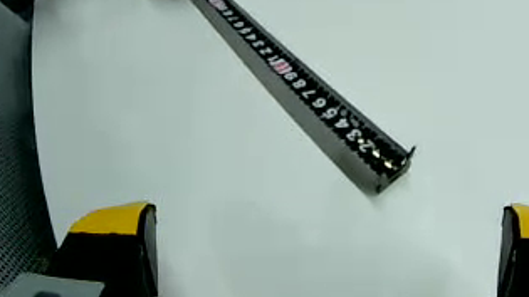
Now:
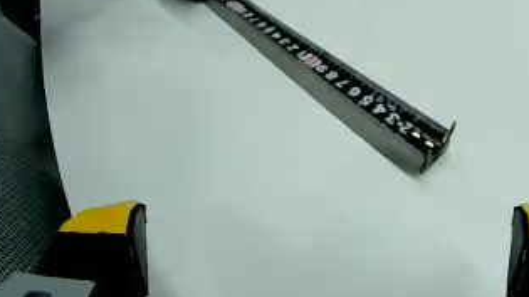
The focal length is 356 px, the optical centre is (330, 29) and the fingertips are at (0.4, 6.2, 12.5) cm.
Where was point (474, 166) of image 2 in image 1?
[432, 191]
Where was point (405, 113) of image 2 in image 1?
[367, 130]
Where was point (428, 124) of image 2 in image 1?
[388, 144]
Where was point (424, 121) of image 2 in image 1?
[384, 141]
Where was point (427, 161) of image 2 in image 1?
[382, 183]
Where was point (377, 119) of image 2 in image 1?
[337, 135]
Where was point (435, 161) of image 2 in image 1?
[392, 183]
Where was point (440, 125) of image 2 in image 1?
[400, 146]
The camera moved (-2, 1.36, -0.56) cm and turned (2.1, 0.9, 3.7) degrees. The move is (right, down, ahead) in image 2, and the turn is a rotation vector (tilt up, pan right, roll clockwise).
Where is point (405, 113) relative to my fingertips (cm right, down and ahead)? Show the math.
In image 1: (367, 130)
Lens distortion: small
Corrected for the turn = (367, 130) rotated by (-2.1, -0.9, -3.7) degrees = (369, 142)
Disparity in x = 369 − 405 = -36 px
Pixels from centre = 369 − 330 = 39 px
Depth = (focal length × move right − pixels from centre × move ahead) / disparity = (356 × (-2) − 39 × (-0.56)) / (-36) = (-712 − (-21.84)) / (-36) = -690.16 / (-36) = 19.2 cm
Right of the camera ≈ 4.2 cm
Down from the camera ≈ 4.7 cm
From the fingertips = (right, down, depth) − fingertips = (4.2, 4.7, 19.2) − (0.4, 6.2, 12.5) = (3.8, -1.5, 6.7) cm
If I closed now, would that point be between the fingertips? no
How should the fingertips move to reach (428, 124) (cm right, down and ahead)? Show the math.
In image 1: (388, 144)
Lens distortion: small
Corrected for the turn = (388, 144) rotated by (-2.1, -0.9, -3.7) degrees = (391, 154)
Disparity in x = 391 − 428 = -37 px
Pixels from centre = 391 − 330 = 61 px
Depth = (focal length × move right − pixels from centre × move ahead) / disparity = (356 × (-2) − 61 × (-0.56)) / (-37) = (-712 − (-34.16)) / (-37) = -677.84 / (-37) = 18.3 cm
Right of the camera ≈ 5.3 cm
Down from the camera ≈ 5.1 cm
From the fingertips = (right, down, depth) − fingertips = (5.3, 5.1, 18.3) − (0.4, 6.2, 12.5) = (4.9, -1.1, 5.8) cm
If I closed now, would that point be between the fingertips? no
